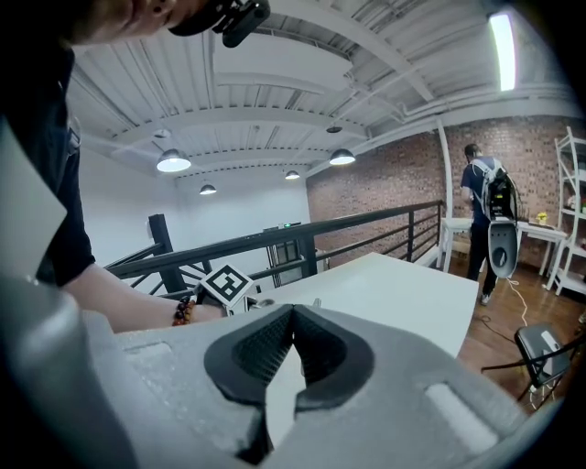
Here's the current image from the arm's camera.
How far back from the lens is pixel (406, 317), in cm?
Estimated at 32.1 cm.
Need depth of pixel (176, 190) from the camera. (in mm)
I'd say 4152 mm.
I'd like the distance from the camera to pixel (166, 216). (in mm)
Maybe 3688 mm.
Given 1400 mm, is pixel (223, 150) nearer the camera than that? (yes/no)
No
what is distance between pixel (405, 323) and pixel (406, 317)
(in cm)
Roughly 2.7 cm in a straight line.
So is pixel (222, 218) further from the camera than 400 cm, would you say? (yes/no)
Yes
